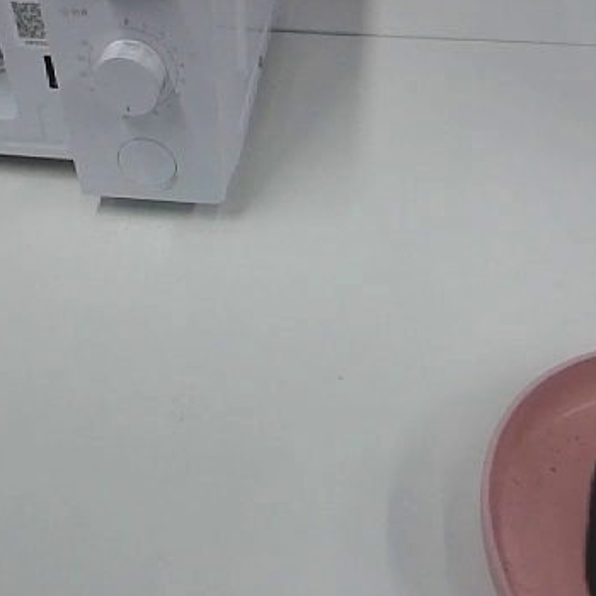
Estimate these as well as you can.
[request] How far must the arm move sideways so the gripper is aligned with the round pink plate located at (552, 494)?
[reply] Right by 5.5in
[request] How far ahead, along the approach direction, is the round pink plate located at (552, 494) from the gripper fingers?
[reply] Roughly 9.1in
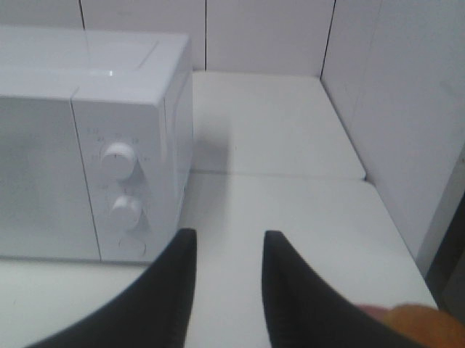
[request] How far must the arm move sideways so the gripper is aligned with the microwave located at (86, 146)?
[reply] Left by 5.3in
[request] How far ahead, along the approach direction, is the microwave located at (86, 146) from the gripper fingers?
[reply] Roughly 9.2in
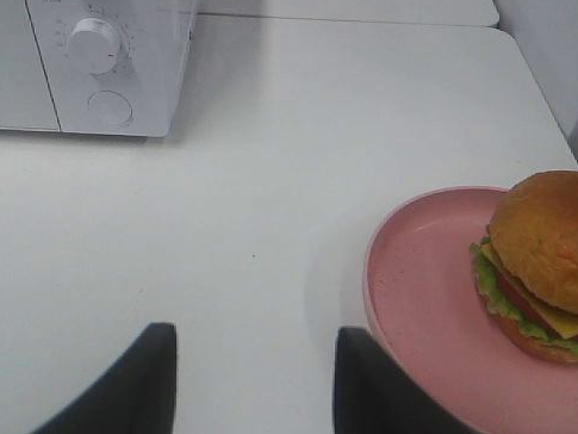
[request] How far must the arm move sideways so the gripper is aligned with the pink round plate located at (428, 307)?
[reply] Right by 4.7in
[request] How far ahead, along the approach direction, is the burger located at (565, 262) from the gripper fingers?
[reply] Roughly 7.5in
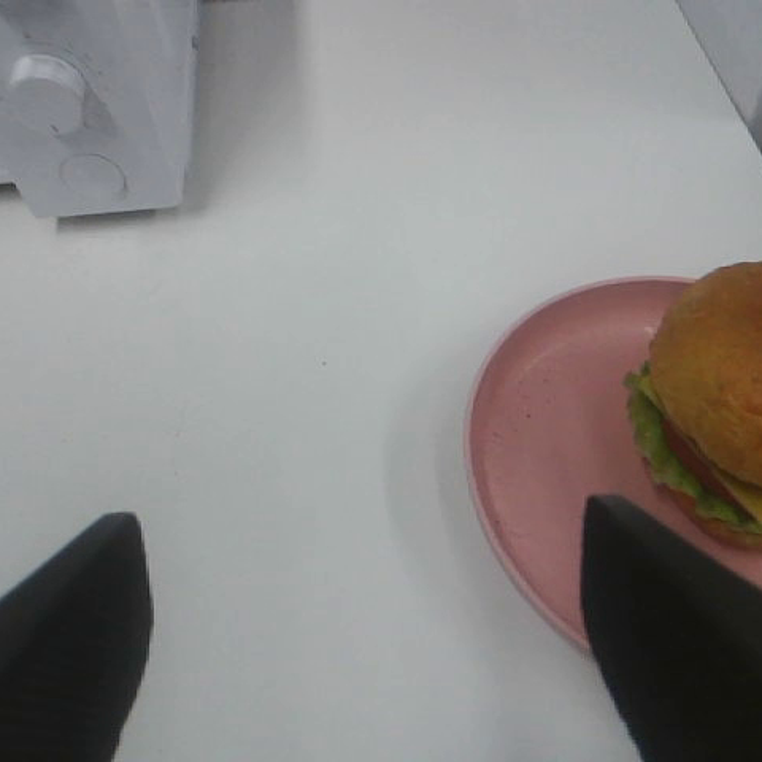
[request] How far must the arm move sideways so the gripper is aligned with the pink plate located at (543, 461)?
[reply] Right by 3.8in
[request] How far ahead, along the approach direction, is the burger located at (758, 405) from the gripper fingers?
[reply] Roughly 6.7in
